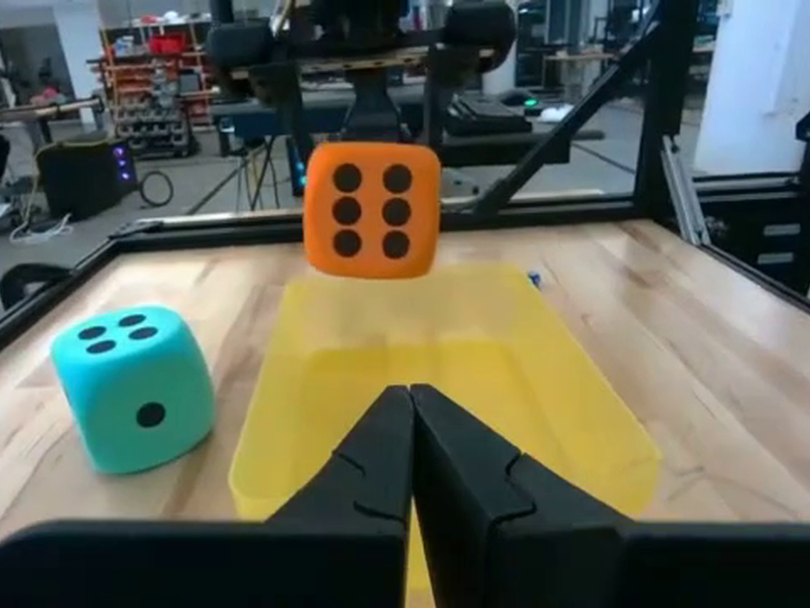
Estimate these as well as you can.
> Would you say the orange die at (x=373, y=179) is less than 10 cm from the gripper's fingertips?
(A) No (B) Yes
(A)
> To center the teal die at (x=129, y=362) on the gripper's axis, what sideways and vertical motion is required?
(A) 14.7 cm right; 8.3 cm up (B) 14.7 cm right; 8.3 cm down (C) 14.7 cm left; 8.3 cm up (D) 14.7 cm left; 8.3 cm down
(D)
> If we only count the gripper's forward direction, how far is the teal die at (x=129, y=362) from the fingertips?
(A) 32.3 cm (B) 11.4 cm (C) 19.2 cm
(C)
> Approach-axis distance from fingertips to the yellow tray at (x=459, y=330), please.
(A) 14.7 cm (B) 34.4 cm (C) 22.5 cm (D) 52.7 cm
(B)
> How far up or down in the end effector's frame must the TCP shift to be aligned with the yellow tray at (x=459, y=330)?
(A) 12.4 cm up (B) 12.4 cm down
(B)
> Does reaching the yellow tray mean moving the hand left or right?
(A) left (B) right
(B)
